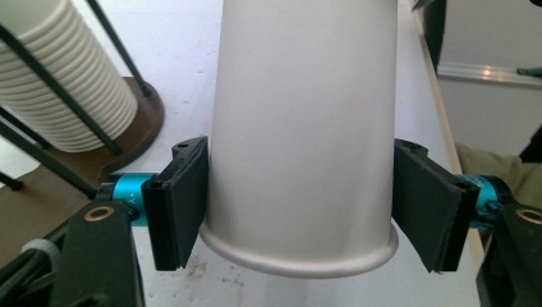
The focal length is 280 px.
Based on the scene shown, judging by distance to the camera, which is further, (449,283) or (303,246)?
(449,283)

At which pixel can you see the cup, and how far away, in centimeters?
(301, 115), 6.9 centimeters

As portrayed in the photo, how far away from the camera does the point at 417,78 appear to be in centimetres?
26.1

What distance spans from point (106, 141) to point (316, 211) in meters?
0.191

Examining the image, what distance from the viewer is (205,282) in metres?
0.174

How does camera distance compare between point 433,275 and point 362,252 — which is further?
point 433,275

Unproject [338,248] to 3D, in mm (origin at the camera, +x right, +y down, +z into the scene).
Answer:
(18, 26, 75)

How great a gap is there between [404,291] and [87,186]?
217 millimetres

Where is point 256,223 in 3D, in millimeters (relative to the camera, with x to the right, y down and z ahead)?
(-4, 19, 75)

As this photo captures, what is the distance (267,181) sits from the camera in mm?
73

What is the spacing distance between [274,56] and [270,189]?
0.111 feet

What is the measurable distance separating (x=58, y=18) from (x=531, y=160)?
1.740 ft

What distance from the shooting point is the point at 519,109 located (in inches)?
44.96

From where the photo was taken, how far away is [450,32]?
1424mm

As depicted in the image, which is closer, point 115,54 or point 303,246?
point 303,246

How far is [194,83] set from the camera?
0.277 m

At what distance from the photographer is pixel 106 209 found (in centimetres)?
6.4

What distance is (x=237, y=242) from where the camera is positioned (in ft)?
0.257
